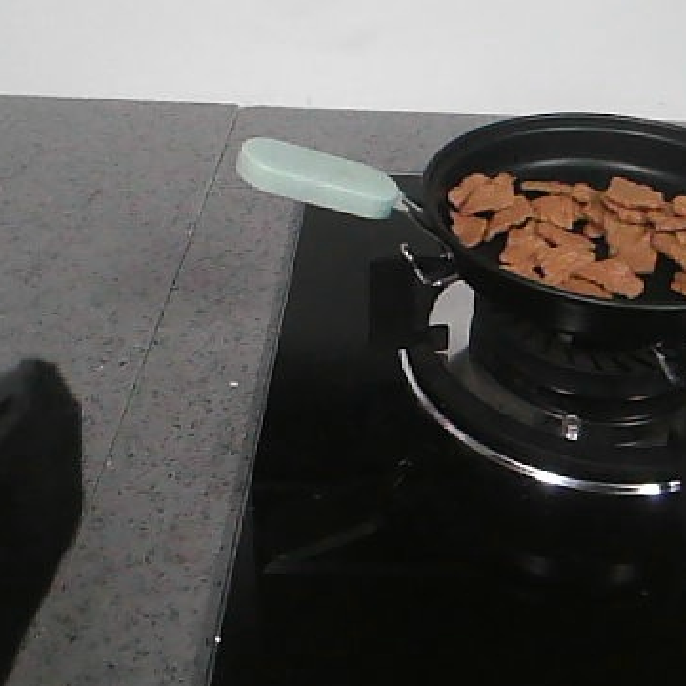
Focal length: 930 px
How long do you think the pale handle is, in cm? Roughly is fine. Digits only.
6
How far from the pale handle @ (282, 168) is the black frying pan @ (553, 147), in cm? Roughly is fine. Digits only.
17
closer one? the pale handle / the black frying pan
pale handle
